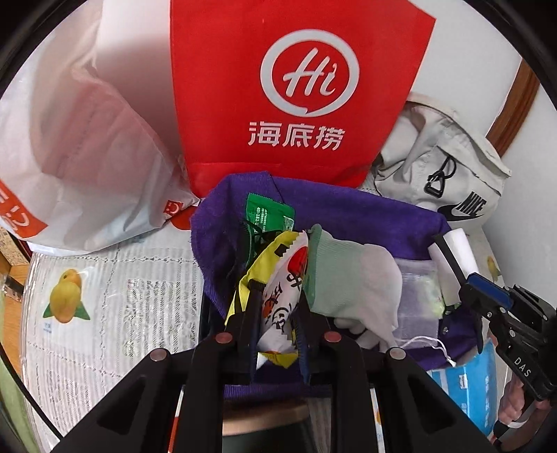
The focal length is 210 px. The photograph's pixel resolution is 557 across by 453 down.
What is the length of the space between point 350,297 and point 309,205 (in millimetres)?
119

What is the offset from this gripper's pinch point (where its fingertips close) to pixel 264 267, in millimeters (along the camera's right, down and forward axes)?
(-8, -14, 39)

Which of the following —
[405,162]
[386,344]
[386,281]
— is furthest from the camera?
[405,162]

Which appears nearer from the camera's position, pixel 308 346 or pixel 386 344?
pixel 308 346

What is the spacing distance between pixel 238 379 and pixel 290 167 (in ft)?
0.68

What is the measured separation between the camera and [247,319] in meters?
0.09

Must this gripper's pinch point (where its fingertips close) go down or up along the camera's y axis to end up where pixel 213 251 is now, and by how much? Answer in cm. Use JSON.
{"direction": "up", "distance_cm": 2.7}

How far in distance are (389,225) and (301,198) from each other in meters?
0.13

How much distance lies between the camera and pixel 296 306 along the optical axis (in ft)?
0.33

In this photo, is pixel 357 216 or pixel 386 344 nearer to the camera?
pixel 386 344

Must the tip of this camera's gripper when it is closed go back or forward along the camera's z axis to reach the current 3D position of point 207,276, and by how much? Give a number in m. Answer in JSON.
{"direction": "forward", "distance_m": 0.021}

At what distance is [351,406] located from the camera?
0.143 ft

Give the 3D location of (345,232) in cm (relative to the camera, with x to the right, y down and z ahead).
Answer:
(8.3, -1.1, 24.4)

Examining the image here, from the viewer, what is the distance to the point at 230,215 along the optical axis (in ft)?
0.66

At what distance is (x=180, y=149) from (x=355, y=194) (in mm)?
208

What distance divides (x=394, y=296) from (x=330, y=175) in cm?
15.3

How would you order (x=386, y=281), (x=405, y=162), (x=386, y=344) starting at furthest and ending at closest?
(x=405, y=162) > (x=386, y=281) > (x=386, y=344)

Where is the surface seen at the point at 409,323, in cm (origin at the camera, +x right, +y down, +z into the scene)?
(14.7, 8.9, 18.8)

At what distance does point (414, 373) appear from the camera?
5.1 cm

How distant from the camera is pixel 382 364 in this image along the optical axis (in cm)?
6.4

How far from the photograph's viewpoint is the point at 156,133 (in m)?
0.17

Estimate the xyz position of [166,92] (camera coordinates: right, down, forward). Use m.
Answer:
(-0.119, -0.163, 0.168)

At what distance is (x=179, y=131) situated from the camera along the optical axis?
16.8 centimetres

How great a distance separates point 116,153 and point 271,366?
214 mm

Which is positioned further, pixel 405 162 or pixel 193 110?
pixel 405 162

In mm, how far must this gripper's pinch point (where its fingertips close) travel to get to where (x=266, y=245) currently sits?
63

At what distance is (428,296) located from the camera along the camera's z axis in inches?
7.69
